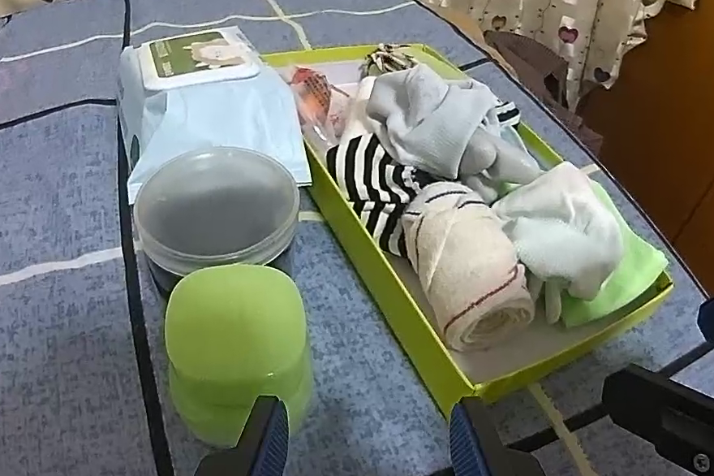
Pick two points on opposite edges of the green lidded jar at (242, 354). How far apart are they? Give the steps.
Actual size ≈ 4.6 cm
Endpoints: (169, 362), (310, 348)
Apparent size = sqrt((310 - 169)^2 + (362 - 348)^2) = 142 px
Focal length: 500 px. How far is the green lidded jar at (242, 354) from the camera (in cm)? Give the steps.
Depth = focal length * actual size / apparent size = 500 * 4.6 / 142 = 16.2 cm
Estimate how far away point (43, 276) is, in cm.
22.6
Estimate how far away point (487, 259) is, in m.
0.212
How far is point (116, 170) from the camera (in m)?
0.282
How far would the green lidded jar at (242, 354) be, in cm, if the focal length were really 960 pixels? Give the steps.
Depth = focal length * actual size / apparent size = 960 * 4.6 / 142 = 31.1 cm
